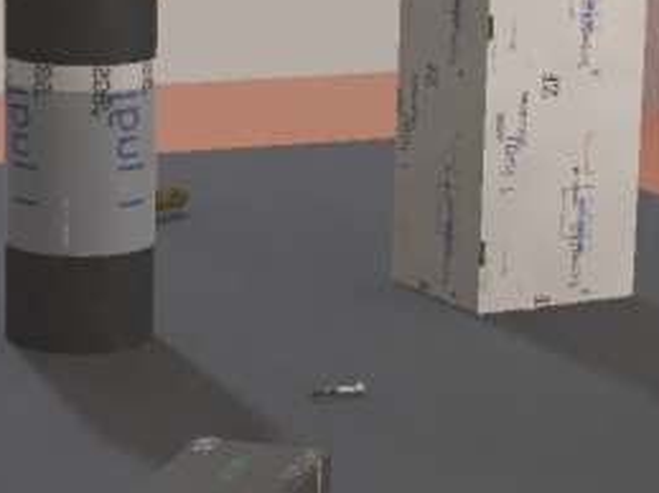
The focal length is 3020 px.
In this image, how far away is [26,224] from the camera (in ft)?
3.90

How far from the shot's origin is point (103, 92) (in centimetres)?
117.3

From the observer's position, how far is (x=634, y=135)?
129.5cm

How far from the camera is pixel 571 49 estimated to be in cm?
126.9

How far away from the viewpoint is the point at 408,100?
4.281 feet

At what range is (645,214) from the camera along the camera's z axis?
148.2 centimetres
